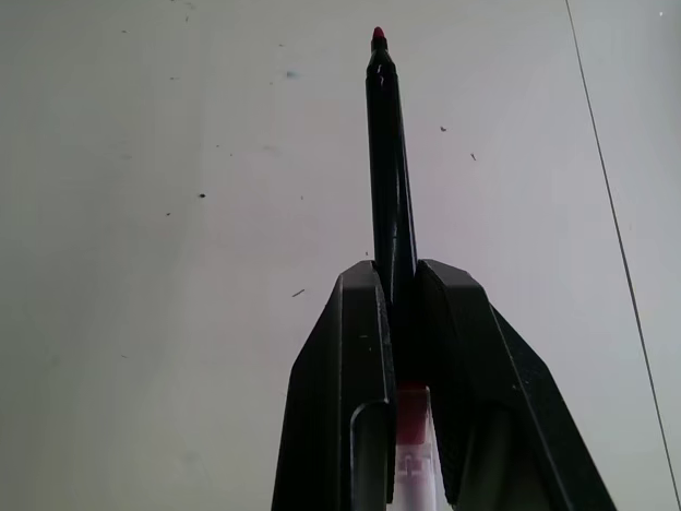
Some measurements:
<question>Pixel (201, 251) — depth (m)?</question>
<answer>0.157</answer>
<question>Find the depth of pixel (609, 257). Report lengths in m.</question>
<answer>0.256</answer>
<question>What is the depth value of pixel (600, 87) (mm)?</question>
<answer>304</answer>
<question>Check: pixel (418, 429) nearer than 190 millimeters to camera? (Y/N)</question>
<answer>Y</answer>
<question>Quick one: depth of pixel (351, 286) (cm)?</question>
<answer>7.9</answer>
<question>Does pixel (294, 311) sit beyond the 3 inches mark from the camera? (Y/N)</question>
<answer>Y</answer>
